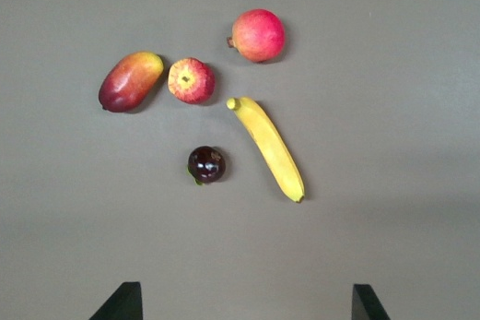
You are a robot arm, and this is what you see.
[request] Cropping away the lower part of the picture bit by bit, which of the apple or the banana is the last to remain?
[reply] the apple
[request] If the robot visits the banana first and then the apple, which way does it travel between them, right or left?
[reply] left
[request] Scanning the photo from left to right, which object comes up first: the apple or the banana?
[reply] the apple
